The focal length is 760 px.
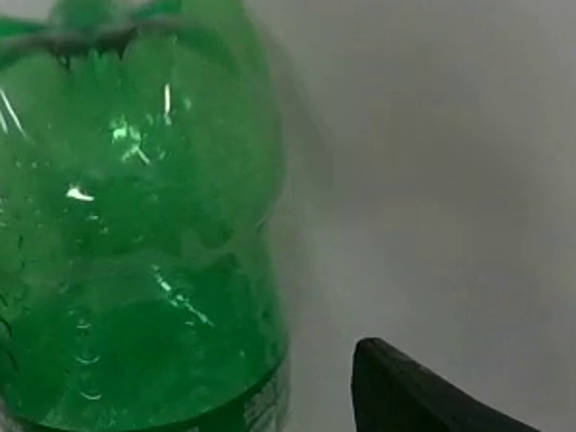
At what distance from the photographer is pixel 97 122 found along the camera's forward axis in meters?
0.114

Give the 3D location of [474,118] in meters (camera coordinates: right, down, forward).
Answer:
(0.041, -0.022, 0.179)

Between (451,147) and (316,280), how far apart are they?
1.72 inches

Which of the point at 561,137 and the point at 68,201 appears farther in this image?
the point at 561,137

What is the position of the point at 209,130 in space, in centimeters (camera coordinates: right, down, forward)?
(-1.3, -1.4, 12.2)

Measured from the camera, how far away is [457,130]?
179 mm

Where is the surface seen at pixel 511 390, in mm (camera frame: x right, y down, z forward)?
(58, 46, 204)

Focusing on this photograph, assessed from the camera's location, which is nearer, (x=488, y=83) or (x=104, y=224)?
(x=104, y=224)

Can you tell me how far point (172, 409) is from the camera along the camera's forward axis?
121 millimetres

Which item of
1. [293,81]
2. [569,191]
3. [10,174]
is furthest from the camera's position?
[569,191]

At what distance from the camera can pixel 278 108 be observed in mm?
169

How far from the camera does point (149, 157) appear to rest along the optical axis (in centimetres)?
11.5

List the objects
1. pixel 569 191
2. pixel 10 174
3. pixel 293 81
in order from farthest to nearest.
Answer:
pixel 569 191 → pixel 293 81 → pixel 10 174

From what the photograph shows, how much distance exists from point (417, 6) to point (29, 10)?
82 mm

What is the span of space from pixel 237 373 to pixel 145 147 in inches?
1.62

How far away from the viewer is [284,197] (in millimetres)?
176

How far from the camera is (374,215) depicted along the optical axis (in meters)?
0.182

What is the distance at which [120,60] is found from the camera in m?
0.116

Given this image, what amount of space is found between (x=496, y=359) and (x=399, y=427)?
9.2cm

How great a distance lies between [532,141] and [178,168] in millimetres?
98

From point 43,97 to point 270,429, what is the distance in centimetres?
7.4

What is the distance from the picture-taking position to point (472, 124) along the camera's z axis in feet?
0.588
